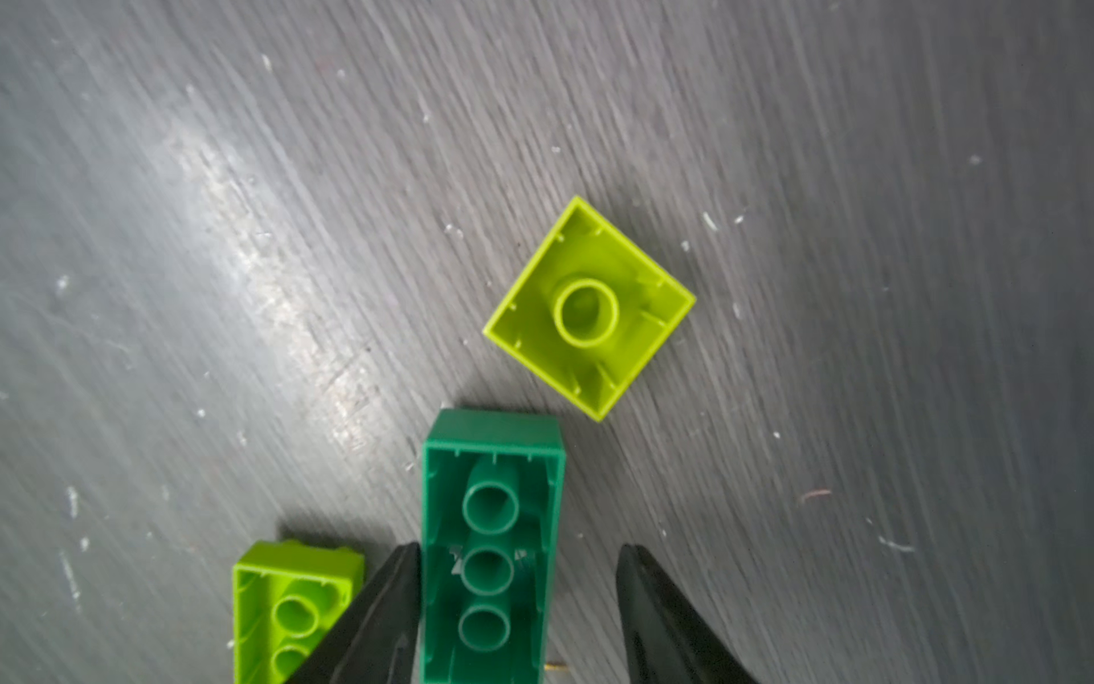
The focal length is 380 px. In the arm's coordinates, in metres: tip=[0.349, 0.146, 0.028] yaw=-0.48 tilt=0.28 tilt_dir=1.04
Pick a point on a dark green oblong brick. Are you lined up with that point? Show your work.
Dark green oblong brick: pixel (488, 562)
Going straight down, the gripper lands at: (531, 563)
Offset right in the image ≈ -0.010 m
Offset up in the image ≈ 0.000 m
Image right, in the arm's axes = (cos(yaw), sin(yaw)) = (cos(-0.48), sin(-0.48)) = (0.887, -0.462)
Image up, in the arm's axes = (-sin(yaw), cos(yaw)) = (0.462, 0.887)
Move = offset right × image right + offset up × image up = -0.010 × (0.887, -0.462) + 0.000 × (0.462, 0.887) = (-0.009, 0.005) m
Goal = tip + move = (0.349, 0.146) + (-0.009, 0.005) = (0.340, 0.151) m
Length of the move = √((-0.009)² + 0.005²) = 0.010 m
Lined up (within 0.02 m)? 0.010 < 0.02, so yes
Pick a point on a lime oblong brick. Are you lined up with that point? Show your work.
Lime oblong brick: pixel (290, 609)
Going straight down, the gripper lands at: (531, 563)
Offset right in the image ≈ -0.069 m
Offset up in the image ≈ -0.023 m
Image right, in the arm's axes = (cos(yaw), sin(yaw)) = (cos(-0.48), sin(-0.48)) = (0.887, -0.462)
Image up, in the arm's axes = (-sin(yaw), cos(yaw)) = (0.462, 0.887)
Move = offset right × image right + offset up × image up = -0.069 × (0.887, -0.462) + (-0.023) × (0.462, 0.887) = (-0.072, 0.011) m
Goal = tip + move = (0.349, 0.146) + (-0.072, 0.011) = (0.277, 0.157) m
Length of the move = √((-0.072)² + 0.011²) = 0.073 m
Lined up (within 0.02 m)? 0.073 ≥ 0.02, so no
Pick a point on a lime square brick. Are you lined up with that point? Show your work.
Lime square brick: pixel (589, 308)
Going straight down, the gripper lands at: (531, 563)
Offset right in the image ≈ 0.013 m
Offset up in the image ≈ 0.059 m
Image right, in the arm's axes = (cos(yaw), sin(yaw)) = (cos(-0.48), sin(-0.48)) = (0.887, -0.462)
Image up, in the arm's axes = (-sin(yaw), cos(yaw)) = (0.462, 0.887)
Move = offset right × image right + offset up × image up = 0.013 × (0.887, -0.462) + 0.059 × (0.462, 0.887) = (0.039, 0.046) m
Goal = tip + move = (0.349, 0.146) + (0.039, 0.046) = (0.388, 0.192) m
Length of the move = √(0.039² + 0.046²) = 0.060 m
Lined up (within 0.02 m)? 0.060 ≥ 0.02, so no
